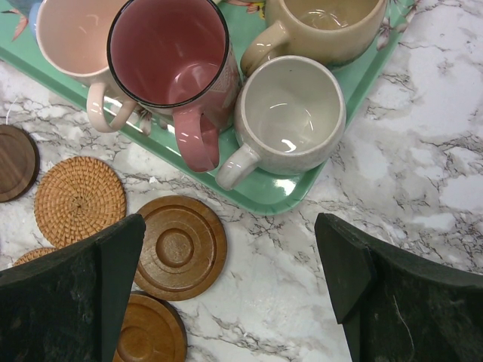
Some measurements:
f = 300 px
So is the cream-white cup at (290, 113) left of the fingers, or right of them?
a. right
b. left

a

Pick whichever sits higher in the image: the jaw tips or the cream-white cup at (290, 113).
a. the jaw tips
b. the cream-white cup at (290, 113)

b

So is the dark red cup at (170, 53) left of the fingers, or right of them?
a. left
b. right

a

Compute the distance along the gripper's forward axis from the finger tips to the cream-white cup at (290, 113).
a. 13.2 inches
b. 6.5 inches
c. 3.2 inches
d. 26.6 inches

b

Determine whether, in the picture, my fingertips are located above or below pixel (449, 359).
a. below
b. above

b

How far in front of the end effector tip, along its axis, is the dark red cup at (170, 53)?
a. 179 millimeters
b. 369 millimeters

a

